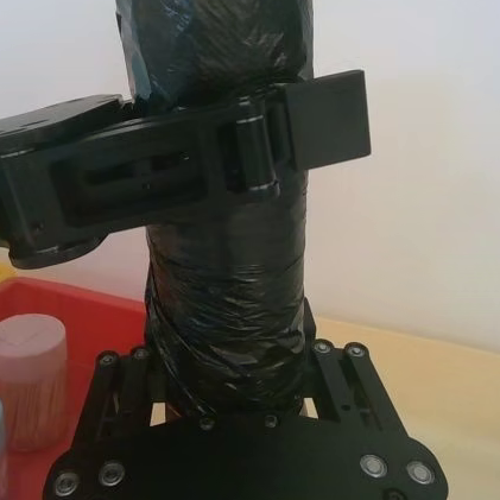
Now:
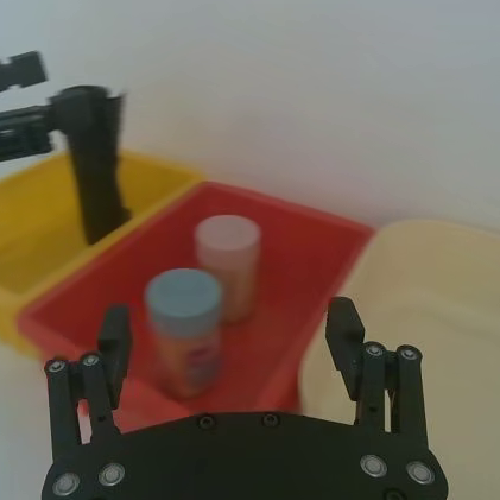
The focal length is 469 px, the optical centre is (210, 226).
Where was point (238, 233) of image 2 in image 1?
[36, 336]
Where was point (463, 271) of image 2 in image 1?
hidden
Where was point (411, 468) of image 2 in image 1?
on the gripper
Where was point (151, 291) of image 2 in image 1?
out of view
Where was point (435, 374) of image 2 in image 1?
hidden
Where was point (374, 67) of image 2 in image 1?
hidden
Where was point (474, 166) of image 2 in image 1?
hidden
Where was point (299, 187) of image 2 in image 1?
[121, 278]
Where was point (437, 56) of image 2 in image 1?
hidden
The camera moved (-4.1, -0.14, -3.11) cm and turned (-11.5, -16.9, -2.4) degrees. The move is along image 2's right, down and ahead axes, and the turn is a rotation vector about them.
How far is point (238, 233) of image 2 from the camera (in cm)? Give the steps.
Same point in image 1: (36, 336)
Lens distortion: small
With the camera's turn undone = (36, 336) rotated by (11.5, 16.9, 2.4) degrees = (182, 232)
Disparity in x = 182 - 238 = -56 px
Pixels from centre = 182 - 210 = -28 px
Depth = (focal length * move right - pixels from centre * move ahead) / disparity = (469 * (-4.1) - (-28) * (-3.11)) / (-56) = (-1922.9 - 87.08) / (-56) = -2009.98 / (-56) = 35.9 cm
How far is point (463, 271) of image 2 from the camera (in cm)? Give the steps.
Same point in image 1: hidden, so can't triangulate
Depth by eye: about 38.2 cm
